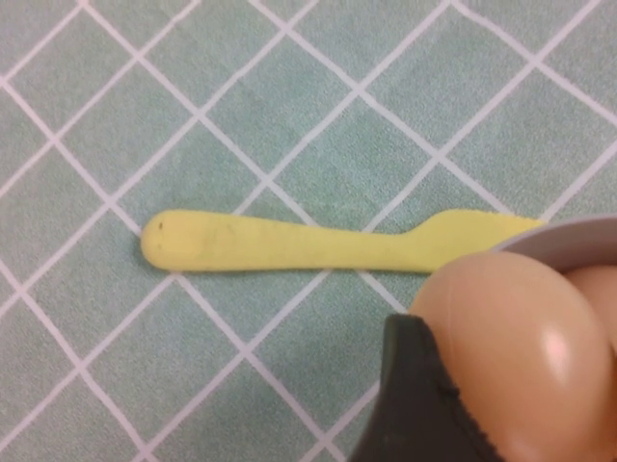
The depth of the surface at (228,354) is 21 cm.
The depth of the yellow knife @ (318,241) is 21 cm.
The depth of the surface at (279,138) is 23 cm.
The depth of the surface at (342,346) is 20 cm.
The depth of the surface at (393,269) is 20 cm.
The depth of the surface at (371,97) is 22 cm.
